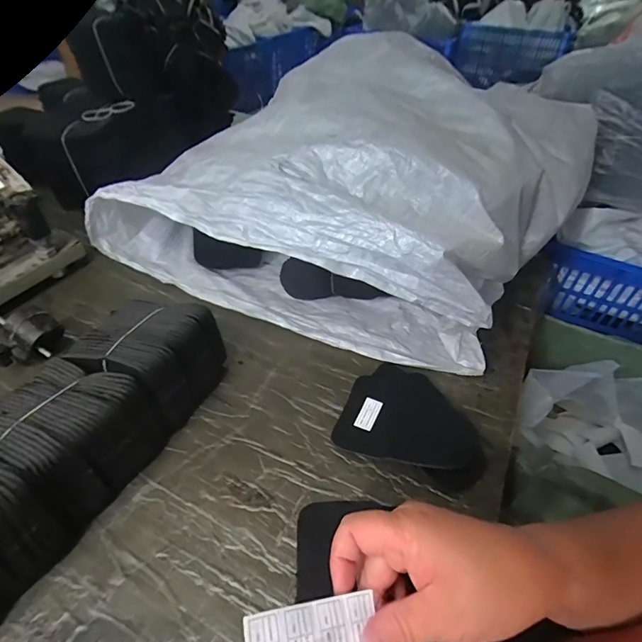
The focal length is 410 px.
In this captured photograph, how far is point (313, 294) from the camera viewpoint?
2.110 ft

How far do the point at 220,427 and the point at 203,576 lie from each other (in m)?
0.157

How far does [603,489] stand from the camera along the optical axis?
1.743 ft

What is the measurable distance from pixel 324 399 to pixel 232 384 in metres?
0.122

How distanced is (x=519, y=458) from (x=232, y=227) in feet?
1.597

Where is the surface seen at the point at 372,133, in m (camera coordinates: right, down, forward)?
(0.057, -0.210, 0.456)

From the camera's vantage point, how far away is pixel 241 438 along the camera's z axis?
478mm

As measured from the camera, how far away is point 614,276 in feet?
2.387

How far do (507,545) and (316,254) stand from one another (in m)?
0.314

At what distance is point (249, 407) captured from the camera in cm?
51.1

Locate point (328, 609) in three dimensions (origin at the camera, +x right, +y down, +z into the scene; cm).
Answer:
(0.4, 16.1, 22.8)

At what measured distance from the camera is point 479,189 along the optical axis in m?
0.432

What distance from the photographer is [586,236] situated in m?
0.727

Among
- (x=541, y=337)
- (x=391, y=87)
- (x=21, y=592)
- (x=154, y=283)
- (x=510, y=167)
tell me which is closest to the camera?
(x=21, y=592)

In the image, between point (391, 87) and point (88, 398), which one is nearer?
point (88, 398)

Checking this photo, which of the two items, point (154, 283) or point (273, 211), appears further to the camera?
point (154, 283)

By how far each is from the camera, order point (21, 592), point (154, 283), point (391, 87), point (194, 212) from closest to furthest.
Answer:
point (21, 592) < point (194, 212) < point (391, 87) < point (154, 283)

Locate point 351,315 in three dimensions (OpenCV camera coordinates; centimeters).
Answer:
(4.6, -0.8, 62.6)

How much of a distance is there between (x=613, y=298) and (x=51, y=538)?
919 millimetres

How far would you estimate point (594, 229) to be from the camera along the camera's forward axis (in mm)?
731

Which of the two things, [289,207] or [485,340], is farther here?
[485,340]

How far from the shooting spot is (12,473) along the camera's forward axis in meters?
0.334

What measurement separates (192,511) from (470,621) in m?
0.298
